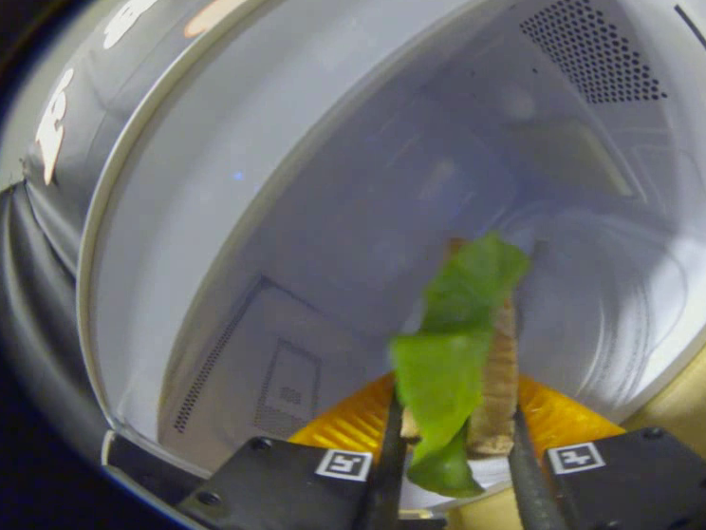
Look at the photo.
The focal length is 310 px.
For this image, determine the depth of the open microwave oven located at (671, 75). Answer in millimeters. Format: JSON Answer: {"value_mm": 34}
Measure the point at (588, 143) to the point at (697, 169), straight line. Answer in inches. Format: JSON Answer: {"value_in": 2.6}
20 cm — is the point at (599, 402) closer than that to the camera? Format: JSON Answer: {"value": true}
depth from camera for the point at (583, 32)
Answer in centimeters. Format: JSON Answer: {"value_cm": 5.1}
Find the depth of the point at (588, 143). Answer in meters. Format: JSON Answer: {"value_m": 0.111}
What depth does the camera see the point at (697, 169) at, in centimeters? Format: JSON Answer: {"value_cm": 5.4}
